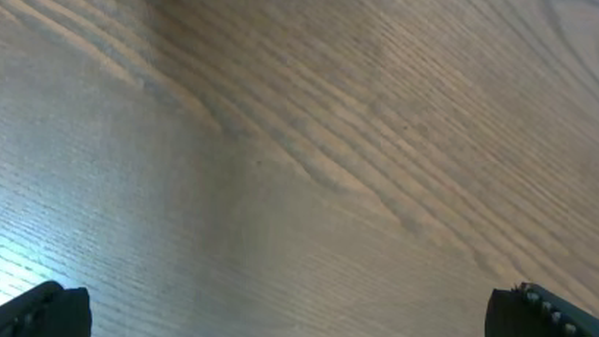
**How far away from the viewer does the spot at pixel x=466, y=186 sit in m? Reply in plain English.**
About 0.404 metres from the camera.

**Is the spot at pixel x=229, y=333 more than 0.71 metres from where the picture was taken?**
no

**In this photo, does the spot at pixel x=154, y=220 lie less than 0.2 metres from the point the shot was taken from?**
no

